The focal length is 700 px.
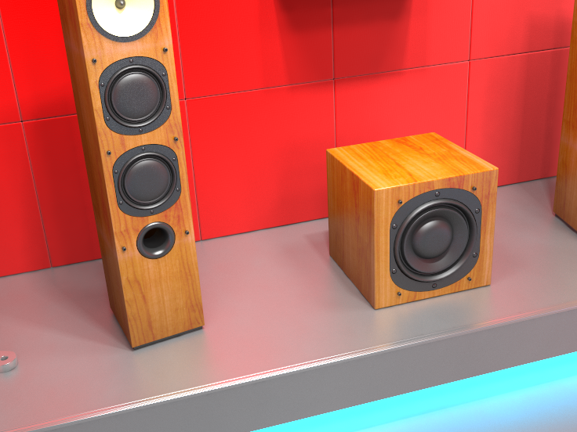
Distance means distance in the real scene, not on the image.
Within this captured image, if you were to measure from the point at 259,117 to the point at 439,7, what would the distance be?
2.31 feet

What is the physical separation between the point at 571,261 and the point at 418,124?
2.24 feet

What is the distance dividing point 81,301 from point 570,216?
157cm

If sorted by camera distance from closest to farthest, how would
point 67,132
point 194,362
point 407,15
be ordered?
point 194,362, point 67,132, point 407,15

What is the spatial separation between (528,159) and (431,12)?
0.72 meters

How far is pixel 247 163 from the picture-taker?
2317 mm

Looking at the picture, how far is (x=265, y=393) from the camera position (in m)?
1.71

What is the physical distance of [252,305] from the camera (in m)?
1.99

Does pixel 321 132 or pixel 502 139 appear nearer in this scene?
pixel 321 132

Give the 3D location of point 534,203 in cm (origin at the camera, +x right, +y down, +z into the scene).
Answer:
(87, -5, 253)

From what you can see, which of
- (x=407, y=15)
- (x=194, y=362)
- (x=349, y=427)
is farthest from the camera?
(x=407, y=15)

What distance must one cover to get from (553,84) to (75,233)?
5.82 ft

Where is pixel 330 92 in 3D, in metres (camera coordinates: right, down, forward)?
(0.14, -0.41, 2.31)

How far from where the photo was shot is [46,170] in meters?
2.12

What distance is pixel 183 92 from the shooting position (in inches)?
84.9

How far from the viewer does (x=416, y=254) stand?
193 centimetres

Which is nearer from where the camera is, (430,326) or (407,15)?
(430,326)

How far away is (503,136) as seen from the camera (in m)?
2.59

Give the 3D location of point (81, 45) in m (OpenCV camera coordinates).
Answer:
(-0.45, -0.37, 1.48)

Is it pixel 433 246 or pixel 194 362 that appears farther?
pixel 433 246

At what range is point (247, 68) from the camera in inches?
86.2

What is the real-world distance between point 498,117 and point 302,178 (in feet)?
2.51

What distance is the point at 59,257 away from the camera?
2240 millimetres
